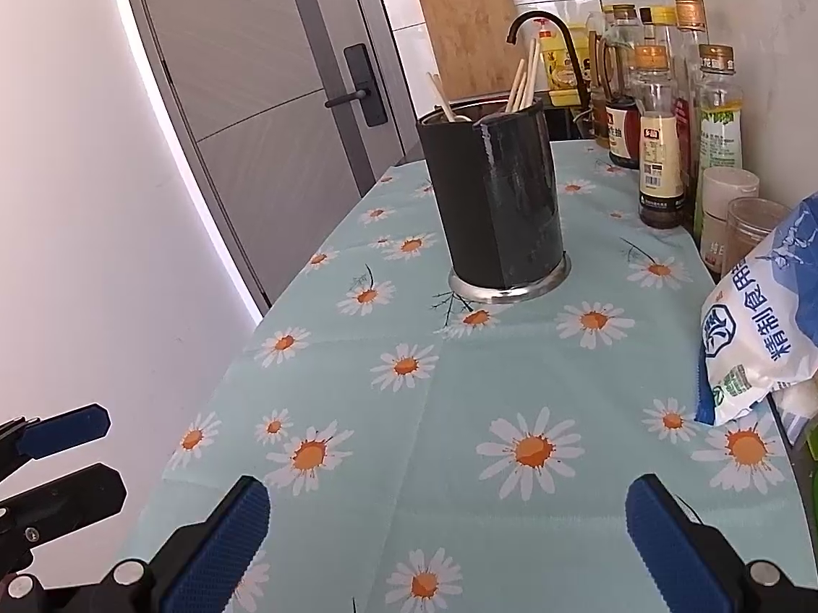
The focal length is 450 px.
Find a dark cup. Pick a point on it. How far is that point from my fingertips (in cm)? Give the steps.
Where the fingertips would meet: pixel (449, 481), depth ≈ 12.9 cm
Dark cup: pixel (492, 168), depth ≈ 31.9 cm
Forward = object depth - fingertip depth = 31.9 - 12.9 = 19.0 cm
Right of the fingertips ≈ 3.5 cm
Down from the fingertips ≈ -18.4 cm
Distance = sqrt(forward^2 + right^2 + down^2) = sqrt(19.0^2 + 3.5^2 + (-18.4)^2) = 26.7 cm
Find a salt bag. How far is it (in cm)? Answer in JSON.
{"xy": [781, 308], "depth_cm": 21.9}
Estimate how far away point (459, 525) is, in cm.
24.0
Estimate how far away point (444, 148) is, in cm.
32.2
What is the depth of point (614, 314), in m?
0.346
